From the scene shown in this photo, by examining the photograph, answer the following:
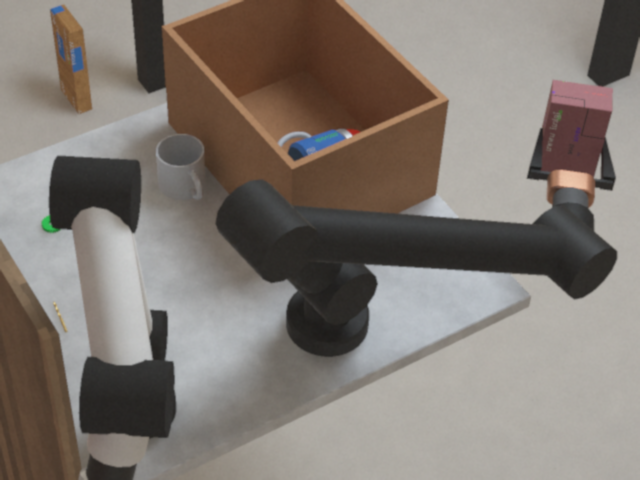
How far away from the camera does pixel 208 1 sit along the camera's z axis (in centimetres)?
404.5

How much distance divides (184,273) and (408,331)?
376mm

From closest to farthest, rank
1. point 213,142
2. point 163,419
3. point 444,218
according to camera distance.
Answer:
point 163,419, point 444,218, point 213,142

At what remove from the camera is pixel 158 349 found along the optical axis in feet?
6.247

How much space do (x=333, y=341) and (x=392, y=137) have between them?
34.2 cm

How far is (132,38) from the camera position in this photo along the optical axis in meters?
3.921

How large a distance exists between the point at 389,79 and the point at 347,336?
0.474m

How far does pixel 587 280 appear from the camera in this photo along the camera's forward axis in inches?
82.27

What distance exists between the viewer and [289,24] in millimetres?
2494

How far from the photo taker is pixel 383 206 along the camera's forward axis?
7.630 feet

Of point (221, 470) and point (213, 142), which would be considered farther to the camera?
point (221, 470)

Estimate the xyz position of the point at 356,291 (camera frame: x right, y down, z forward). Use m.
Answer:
(0.054, 0.077, 2.075)

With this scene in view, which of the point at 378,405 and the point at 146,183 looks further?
the point at 378,405

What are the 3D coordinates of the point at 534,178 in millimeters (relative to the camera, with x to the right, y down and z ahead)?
(344, -99, 2235)

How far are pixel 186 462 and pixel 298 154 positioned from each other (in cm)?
54.8

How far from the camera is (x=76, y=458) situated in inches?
72.53

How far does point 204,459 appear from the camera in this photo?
2039 millimetres
